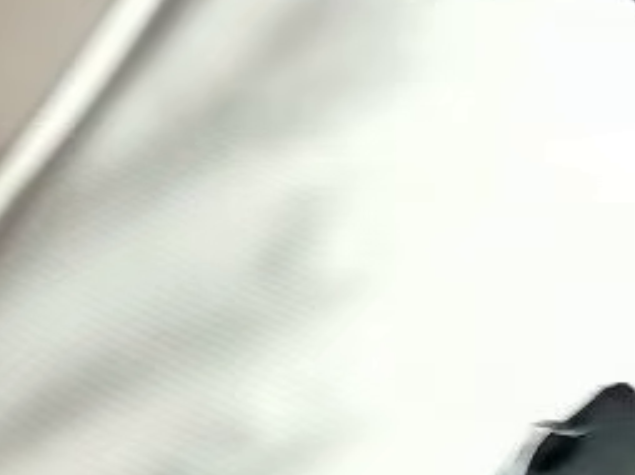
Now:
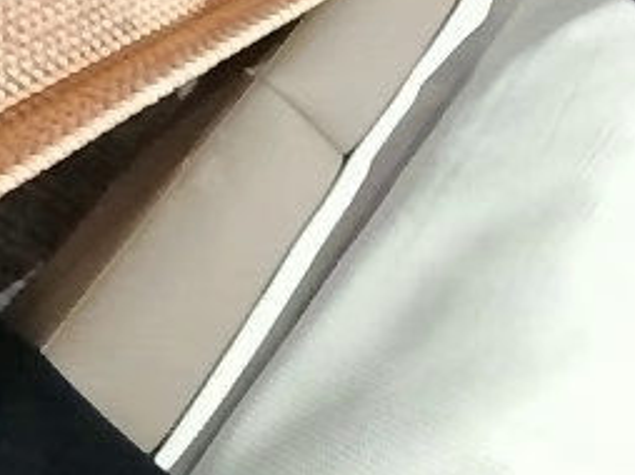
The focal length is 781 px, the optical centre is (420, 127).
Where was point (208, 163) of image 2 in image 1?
out of view
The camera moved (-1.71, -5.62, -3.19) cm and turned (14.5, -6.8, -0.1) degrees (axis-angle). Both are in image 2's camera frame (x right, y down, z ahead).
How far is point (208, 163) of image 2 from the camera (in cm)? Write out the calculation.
Match in image 1: out of view, so can't triangulate
Estimated depth ≈ 46.6 cm
